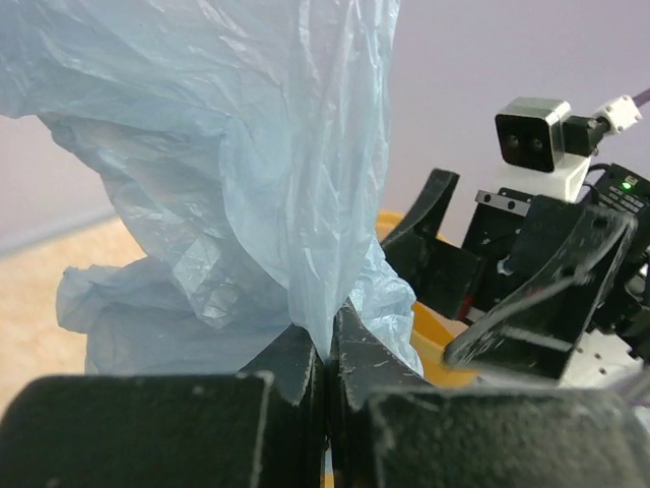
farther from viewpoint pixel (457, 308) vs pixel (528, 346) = pixel (457, 308)
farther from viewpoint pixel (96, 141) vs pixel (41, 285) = pixel (41, 285)
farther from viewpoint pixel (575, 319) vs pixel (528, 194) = pixel (528, 194)
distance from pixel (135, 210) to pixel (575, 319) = 226 mm
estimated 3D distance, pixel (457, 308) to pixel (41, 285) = 618 mm
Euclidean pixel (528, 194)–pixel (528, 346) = 109 mm
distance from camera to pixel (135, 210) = 154 mm
